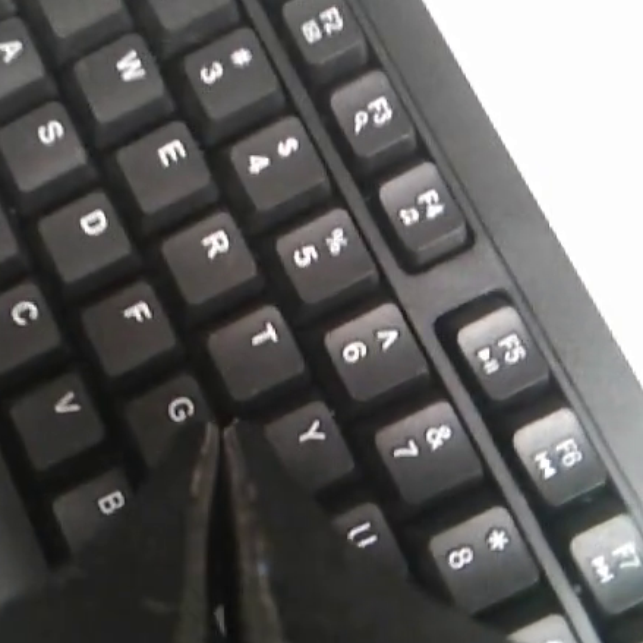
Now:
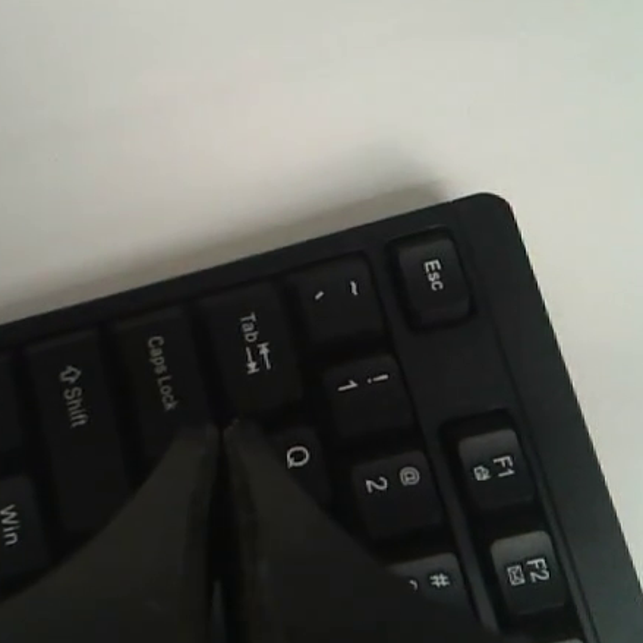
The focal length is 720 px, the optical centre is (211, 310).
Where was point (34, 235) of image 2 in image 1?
out of view
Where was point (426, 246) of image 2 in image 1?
out of view
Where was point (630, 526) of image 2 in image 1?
[443, 31]
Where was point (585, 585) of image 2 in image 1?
[381, 35]
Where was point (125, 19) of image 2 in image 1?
out of view
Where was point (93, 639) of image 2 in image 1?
on the gripper
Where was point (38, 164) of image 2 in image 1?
out of view
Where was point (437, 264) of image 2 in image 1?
out of view
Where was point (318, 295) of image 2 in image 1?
out of view
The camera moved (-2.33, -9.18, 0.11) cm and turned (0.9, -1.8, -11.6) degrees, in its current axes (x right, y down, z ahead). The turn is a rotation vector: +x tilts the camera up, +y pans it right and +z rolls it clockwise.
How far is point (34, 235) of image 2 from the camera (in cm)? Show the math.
Match in image 1: out of view, so can't triangulate
Estimated depth: about 17.4 cm
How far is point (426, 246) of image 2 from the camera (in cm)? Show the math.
Match in image 1: out of view, so can't triangulate
Estimated depth: about 14.6 cm
